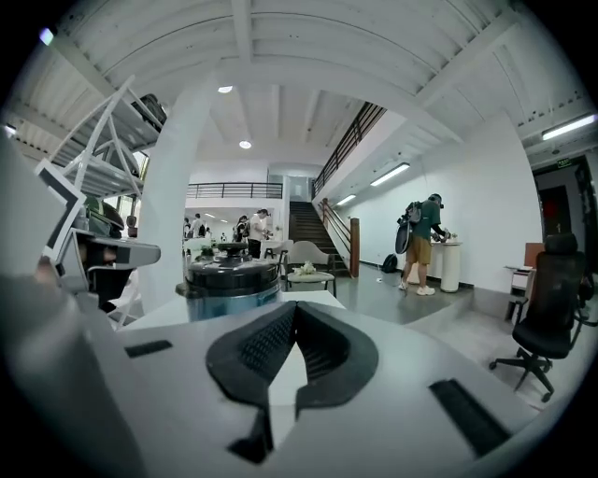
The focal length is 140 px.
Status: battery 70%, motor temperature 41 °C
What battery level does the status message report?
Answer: The battery level is 70%.
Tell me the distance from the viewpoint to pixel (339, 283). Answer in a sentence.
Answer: Pixel (339, 283) sits 8.4 feet from the camera.
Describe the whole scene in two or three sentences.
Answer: This is a wide, round-edged view of a bright indoor space with white walls and a white beamed ceiling. A dark gripper is in the foreground, and behind it there are chairs, a staircase with railings and an upper level. Several people are standing in the room, including one on the right wearing a backpack.
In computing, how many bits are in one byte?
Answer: Eight bits
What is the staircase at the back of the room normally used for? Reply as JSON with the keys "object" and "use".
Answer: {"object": "staircase", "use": "walking up or down between floors"}
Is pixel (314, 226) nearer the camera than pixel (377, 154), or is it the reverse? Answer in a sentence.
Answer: For pixel (314, 226) versus pixel (377, 154), closer to the camera is pixel (377, 154).
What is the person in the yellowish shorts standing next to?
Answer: The person is standing next to a white stand by the wall.
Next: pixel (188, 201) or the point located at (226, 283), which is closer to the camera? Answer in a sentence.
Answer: Pixel (188, 201) and the point located at (226, 283) differ in depth, and the closer of them is the point located at (226, 283).
